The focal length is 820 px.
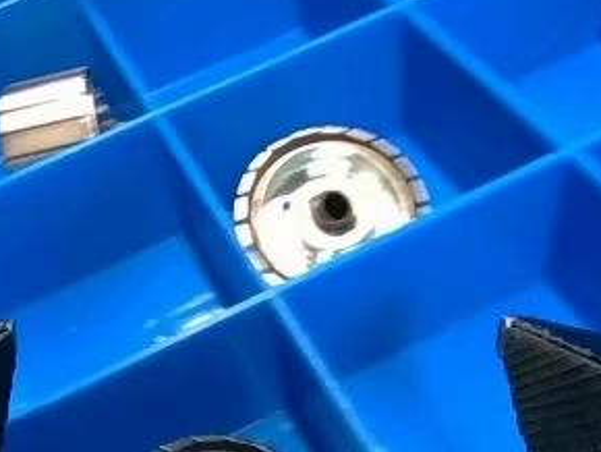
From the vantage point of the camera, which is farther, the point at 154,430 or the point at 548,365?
the point at 154,430

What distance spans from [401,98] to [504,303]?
51 mm

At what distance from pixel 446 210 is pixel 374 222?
0.018 metres

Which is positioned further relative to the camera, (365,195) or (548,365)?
(365,195)

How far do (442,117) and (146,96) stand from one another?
0.201 ft

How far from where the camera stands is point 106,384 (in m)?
0.125

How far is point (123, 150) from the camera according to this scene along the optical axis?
159mm

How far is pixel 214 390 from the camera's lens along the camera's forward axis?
0.456 feet

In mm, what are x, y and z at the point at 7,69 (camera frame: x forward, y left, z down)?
(184, 68, -36)

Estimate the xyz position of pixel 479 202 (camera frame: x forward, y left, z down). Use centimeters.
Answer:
(14.2, -2.9, -0.4)

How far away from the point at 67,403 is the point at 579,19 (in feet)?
0.482

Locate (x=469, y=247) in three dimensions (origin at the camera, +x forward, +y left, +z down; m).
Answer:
(0.150, -0.029, 0.004)

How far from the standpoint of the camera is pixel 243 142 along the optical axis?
0.568 ft

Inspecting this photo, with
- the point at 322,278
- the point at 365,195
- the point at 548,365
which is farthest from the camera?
the point at 365,195

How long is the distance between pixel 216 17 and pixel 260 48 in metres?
0.016

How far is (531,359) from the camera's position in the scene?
0.101 meters

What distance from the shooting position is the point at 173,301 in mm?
172

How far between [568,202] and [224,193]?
6.8cm

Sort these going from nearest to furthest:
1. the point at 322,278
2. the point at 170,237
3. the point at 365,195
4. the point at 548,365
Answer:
the point at 548,365 < the point at 322,278 < the point at 365,195 < the point at 170,237

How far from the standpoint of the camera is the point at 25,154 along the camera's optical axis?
16.2 centimetres

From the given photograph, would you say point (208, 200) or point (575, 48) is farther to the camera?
point (575, 48)

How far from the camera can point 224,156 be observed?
17.3 centimetres

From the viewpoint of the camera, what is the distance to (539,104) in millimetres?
202
